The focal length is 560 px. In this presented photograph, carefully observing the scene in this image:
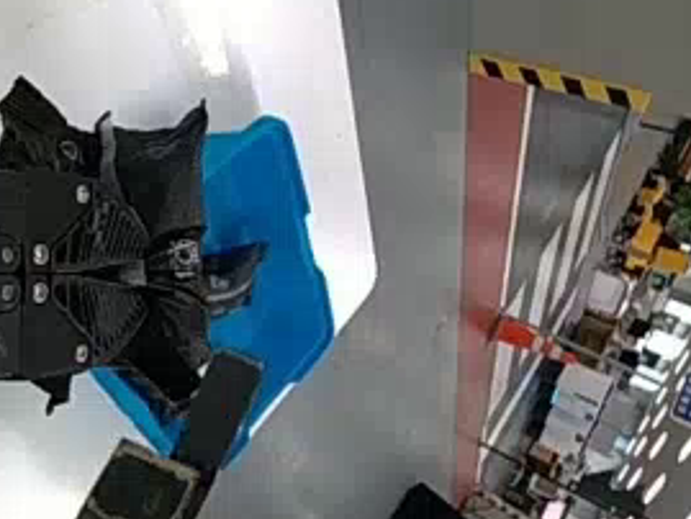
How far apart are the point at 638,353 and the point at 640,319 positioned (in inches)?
24.50

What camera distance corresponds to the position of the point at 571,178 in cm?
522.5

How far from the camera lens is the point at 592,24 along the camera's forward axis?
7.304 ft

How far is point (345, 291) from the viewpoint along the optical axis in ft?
2.636

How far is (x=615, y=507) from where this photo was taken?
6.870m

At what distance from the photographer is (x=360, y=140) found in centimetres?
219.9

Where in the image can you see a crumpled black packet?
[160, 181]

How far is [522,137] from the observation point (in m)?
3.714

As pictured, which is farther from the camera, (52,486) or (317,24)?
(317,24)

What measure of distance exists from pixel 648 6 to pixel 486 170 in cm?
144.0

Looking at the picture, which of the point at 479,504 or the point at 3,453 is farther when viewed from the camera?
the point at 479,504

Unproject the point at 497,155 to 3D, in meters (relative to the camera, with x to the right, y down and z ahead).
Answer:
(0.926, -0.639, 3.472)

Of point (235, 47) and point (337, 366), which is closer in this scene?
point (235, 47)

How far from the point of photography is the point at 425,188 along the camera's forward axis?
9.309 ft

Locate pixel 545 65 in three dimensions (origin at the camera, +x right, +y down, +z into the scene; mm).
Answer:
(861, -838, 2447)

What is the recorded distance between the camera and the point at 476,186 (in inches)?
133.06

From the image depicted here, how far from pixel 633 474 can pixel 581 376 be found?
1472 millimetres

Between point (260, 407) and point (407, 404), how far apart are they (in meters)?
3.301
